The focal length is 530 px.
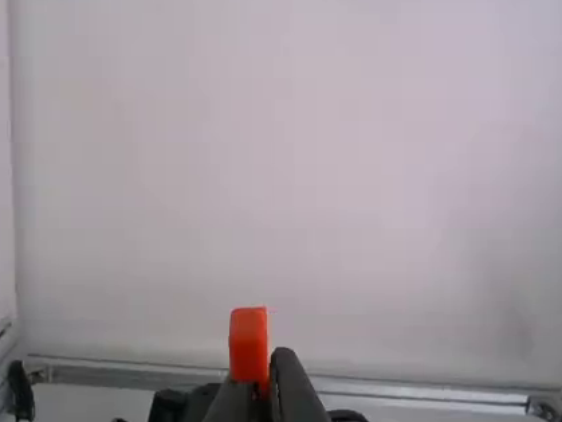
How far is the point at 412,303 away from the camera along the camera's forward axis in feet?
3.109

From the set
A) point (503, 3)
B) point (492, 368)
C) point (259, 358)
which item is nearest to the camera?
point (259, 358)

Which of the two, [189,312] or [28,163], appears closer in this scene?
[28,163]

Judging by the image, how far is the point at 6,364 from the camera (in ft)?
2.704

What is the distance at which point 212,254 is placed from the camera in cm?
91.1

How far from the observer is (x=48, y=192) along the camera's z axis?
0.866 meters

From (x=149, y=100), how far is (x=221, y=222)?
23.6 cm

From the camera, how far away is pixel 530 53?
32.89 inches

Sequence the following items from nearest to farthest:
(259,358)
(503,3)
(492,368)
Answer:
(259,358), (503,3), (492,368)

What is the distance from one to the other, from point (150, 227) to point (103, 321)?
7.83 inches

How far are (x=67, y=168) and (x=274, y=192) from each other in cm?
34.7

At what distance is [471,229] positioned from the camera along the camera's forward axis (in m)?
0.913

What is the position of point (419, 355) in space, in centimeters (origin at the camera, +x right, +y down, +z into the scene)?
(25.2, 26.4, 97.7)

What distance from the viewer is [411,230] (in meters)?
0.911

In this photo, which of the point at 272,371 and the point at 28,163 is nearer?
the point at 272,371

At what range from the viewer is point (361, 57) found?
0.829 meters

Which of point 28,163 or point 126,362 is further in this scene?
point 126,362

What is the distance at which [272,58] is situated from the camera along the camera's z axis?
2.705ft

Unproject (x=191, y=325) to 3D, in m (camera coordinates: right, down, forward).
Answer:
(-0.162, 0.206, 0.947)

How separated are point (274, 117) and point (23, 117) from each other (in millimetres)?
409

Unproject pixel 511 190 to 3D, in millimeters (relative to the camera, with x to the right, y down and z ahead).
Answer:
(390, -36, 896)

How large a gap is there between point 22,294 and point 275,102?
0.557 metres

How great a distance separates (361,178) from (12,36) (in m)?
0.605
